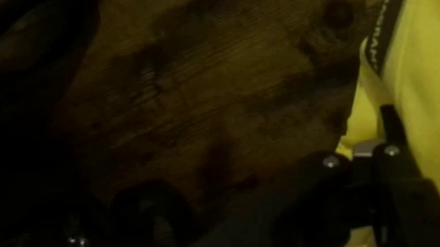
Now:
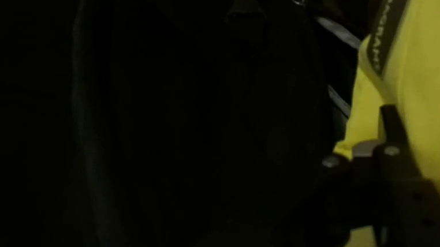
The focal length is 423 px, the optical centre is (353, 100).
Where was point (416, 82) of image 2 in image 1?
moved
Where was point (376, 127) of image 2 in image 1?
moved
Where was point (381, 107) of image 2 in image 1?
moved
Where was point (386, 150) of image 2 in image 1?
on the gripper
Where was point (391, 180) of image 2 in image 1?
on the gripper
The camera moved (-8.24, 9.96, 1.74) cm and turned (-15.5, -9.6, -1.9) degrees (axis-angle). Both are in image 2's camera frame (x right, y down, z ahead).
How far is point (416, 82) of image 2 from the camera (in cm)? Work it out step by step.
Match in image 1: it moved, so can't triangulate
Depth by eye ≈ 14.5 cm
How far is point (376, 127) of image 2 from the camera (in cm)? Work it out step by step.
Match in image 1: it moved, so can't triangulate
Depth by eye ≈ 15.8 cm
